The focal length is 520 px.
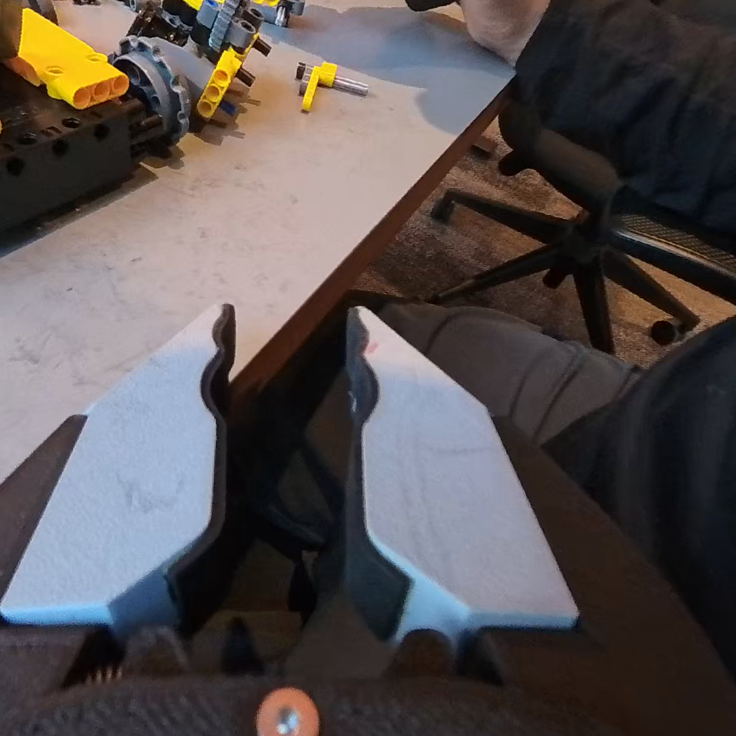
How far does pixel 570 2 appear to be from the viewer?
0.326 metres

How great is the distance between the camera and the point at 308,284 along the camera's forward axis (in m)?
0.188

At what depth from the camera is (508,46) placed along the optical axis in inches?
13.93

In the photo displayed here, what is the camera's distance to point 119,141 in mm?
170

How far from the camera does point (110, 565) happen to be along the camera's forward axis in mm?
64

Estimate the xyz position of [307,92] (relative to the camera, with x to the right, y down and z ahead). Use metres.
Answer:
(-0.034, -0.138, 0.258)

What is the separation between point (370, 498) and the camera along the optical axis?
0.079 meters

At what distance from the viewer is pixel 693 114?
1.070 feet

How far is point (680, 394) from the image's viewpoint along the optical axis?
0.231m

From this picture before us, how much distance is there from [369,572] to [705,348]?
0.756 feet

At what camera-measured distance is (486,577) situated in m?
0.070

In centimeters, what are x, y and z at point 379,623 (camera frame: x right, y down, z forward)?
(0.1, 3.8, 7.8)

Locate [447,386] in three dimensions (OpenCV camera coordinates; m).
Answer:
(0.014, 0.004, 0.104)
